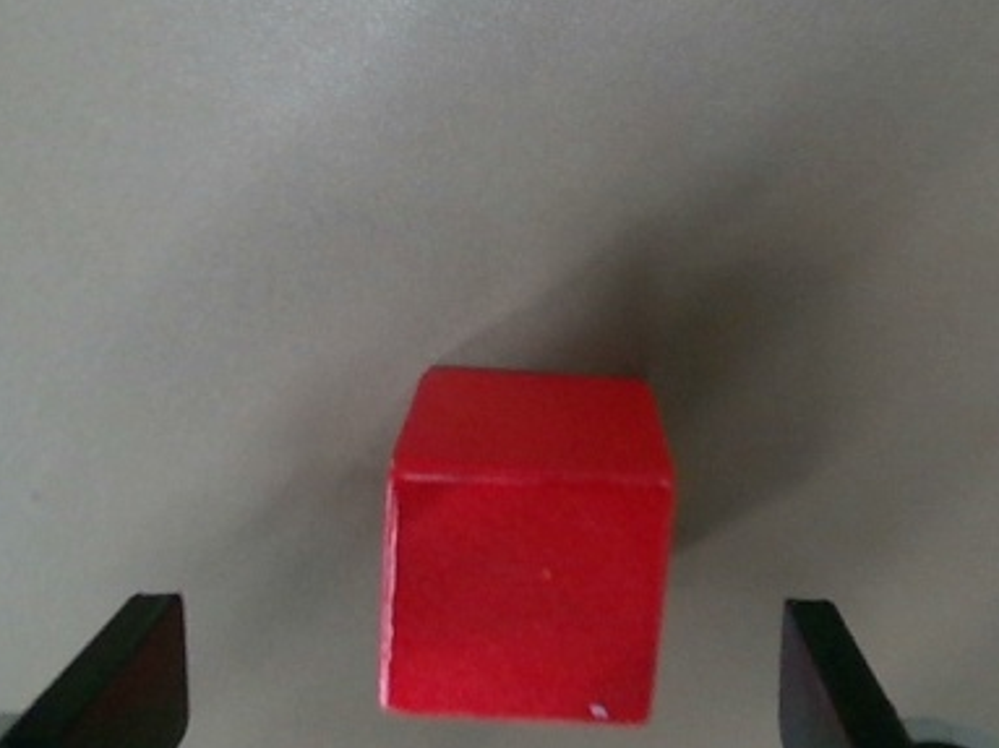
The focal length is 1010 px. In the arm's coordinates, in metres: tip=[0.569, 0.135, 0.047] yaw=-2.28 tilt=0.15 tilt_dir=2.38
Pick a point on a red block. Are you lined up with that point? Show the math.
Red block: at (533, 483)
Spot straight below the gripper: (487, 620)
Offset right in the picture ≈ 0.007 m
Offset up in the picture ≈ 0.024 m
Picture right, in the arm's axes = (cos(yaw), sin(yaw)) = (cos(-2.28), sin(-2.28)) = (-0.651, -0.759)
Picture up, in the arm's axes = (-sin(yaw), cos(yaw)) = (0.759, -0.651)
Move = offset right × picture right + offset up × picture up = 0.007 × (-0.651, -0.759) + 0.024 × (0.759, -0.651) = (0.014, -0.021) m
Target = tip + move = (0.569, 0.135) + (0.014, -0.021) = (0.583, 0.114) m
Length of the move = √(0.014² + (-0.021)²) = 0.025 m
Lined up (within 0.02 m)? 0.025 ≥ 0.02, so no
